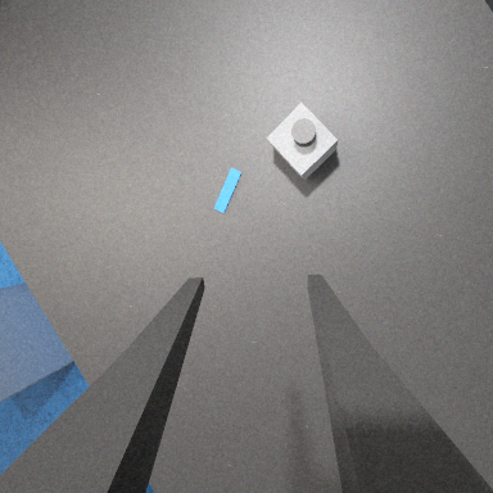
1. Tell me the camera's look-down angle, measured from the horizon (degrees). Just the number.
74
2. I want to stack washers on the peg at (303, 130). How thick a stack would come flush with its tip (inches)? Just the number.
0.8
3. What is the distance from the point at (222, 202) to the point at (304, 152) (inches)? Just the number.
6.0
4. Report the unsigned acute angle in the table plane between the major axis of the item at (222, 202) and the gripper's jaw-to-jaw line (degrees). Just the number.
63
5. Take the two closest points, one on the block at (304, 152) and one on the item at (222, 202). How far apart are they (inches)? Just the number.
2.4
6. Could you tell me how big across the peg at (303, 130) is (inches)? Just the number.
1.2
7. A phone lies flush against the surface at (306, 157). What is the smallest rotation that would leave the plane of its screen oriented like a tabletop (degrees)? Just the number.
1
